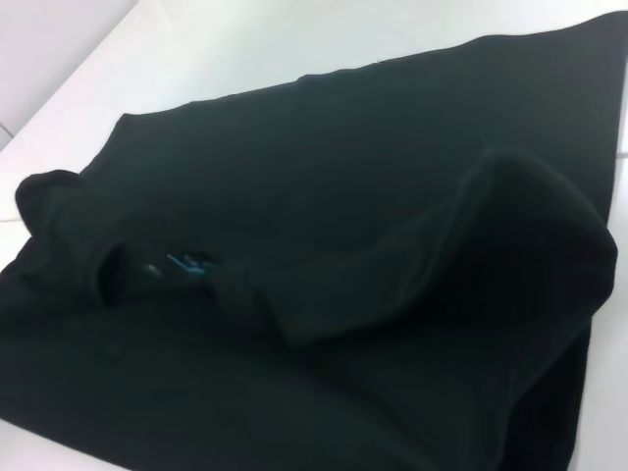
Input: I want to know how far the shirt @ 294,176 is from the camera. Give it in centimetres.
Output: 46.7 centimetres
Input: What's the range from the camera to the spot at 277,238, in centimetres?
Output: 42.3 centimetres
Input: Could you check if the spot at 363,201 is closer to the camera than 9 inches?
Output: no
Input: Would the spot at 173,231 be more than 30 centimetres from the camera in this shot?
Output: yes
